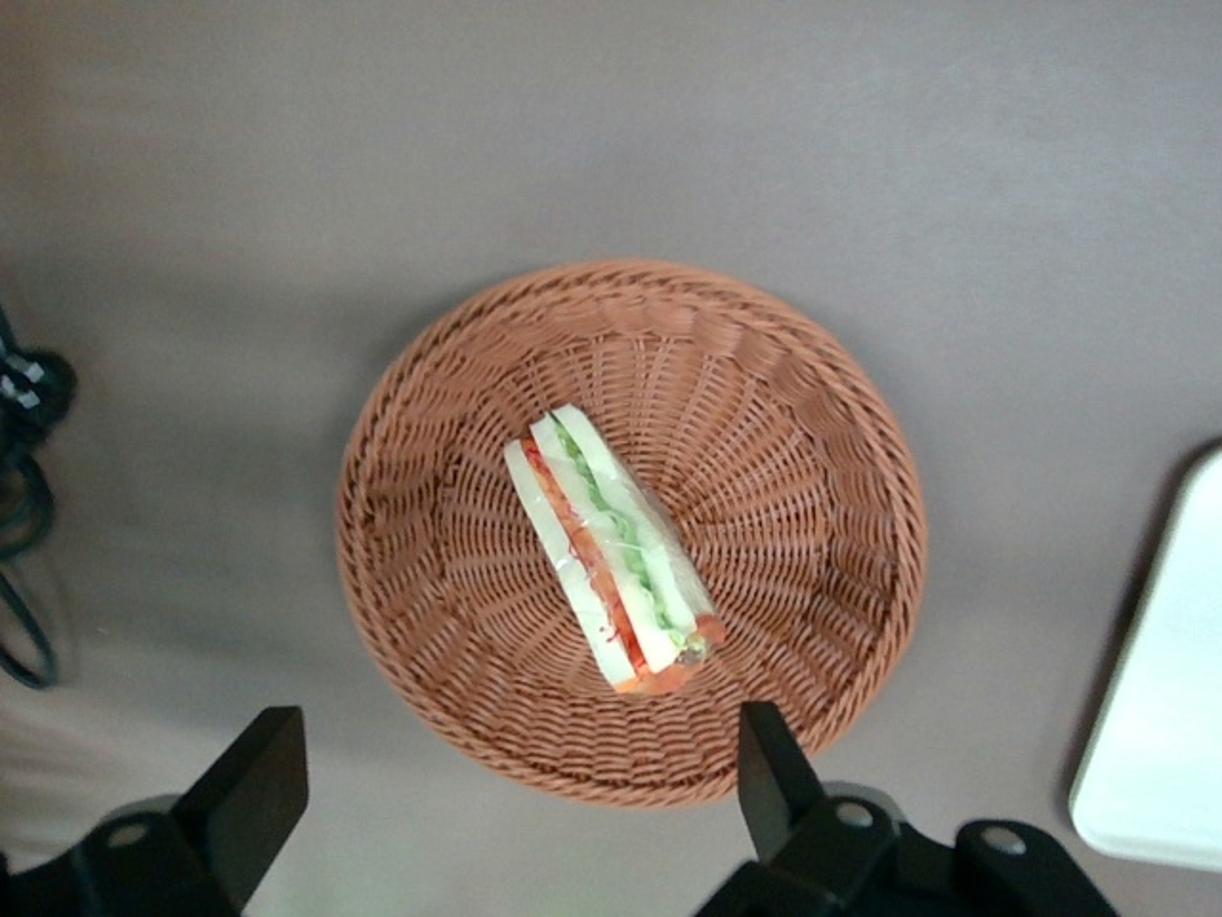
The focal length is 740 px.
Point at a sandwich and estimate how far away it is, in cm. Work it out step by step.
Position in the image: (606, 547)
Endpoints: (557, 576), (670, 523)
Apparent span = √((670 − 557)² + (576 − 523)²) = 125 px
True span ≈ 5.9 cm
Depth = focal length × true span / apparent span = 740 × 5.9 / 125 = 34.9 cm
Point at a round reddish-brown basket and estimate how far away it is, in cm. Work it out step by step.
Position in the image: (804, 421)
Endpoints: (337, 533), (925, 533)
Apparent span = 925 − 337 = 588 px
True span ≈ 29.1 cm
Depth = focal length × true span / apparent span = 740 × 29.1 / 588 = 36.6 cm
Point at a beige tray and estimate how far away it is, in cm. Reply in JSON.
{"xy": [1156, 725], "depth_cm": 42.7}
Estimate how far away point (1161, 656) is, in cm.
41.2
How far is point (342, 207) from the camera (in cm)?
38.2
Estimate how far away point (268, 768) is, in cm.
12.8
